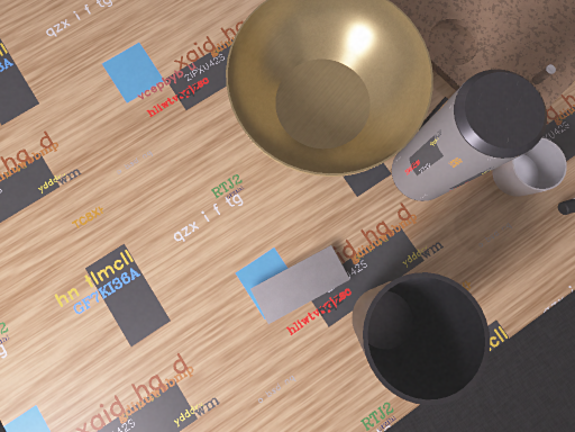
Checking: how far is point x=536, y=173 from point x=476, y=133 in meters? 0.18 m.
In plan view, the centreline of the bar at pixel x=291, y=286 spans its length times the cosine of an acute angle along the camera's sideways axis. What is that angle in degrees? 28°.
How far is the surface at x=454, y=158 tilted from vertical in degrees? 0°.
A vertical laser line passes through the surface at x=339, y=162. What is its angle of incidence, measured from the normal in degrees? 47°.
